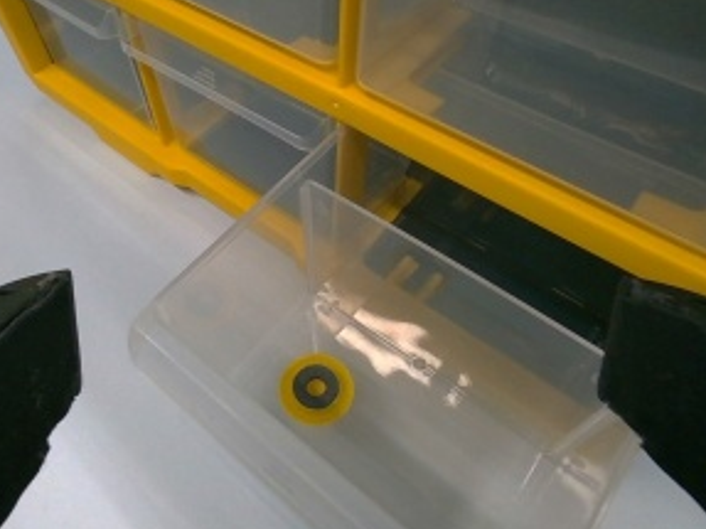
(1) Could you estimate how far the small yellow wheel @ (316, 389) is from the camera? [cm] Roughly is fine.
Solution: 21
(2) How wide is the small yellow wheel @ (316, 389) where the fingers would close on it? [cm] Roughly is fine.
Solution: 3
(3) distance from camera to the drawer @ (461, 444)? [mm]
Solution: 221
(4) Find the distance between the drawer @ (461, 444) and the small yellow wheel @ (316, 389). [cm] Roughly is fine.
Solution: 7
